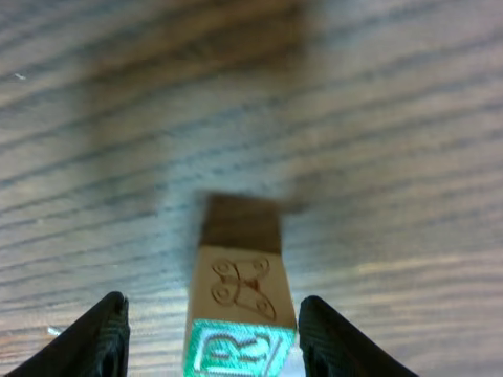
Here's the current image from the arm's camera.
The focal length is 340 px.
Looking at the image, how far left or right of the fingertips is the butterfly cube at x=240, y=336? In inches, please. Digits only. Count left as positive. -0.2
Estimate how far from the lens the butterfly cube at x=240, y=336 is. In inches, please. Digits only. 3.7
